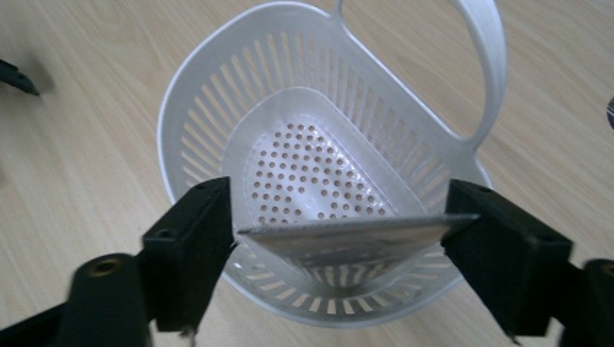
<question>How far does the basket at 188,109 lie from the point of view of this shot?</question>
<answer>~164 mm.</answer>
<question>Tell me how far it is between the basket at 188,109 and point 442,143.</question>
<answer>~126 mm.</answer>
<question>Give the depth of point 317,100 relative to the camera.</question>
<answer>~230 mm.</answer>
<question>What's the 3D distance point 394,126 to point 36,203?</question>
<answer>~279 mm.</answer>
<question>Depth to point 442,143, please.</question>
<answer>~142 mm.</answer>
<question>Say the depth of point 425,284.</question>
<answer>~126 mm.</answer>
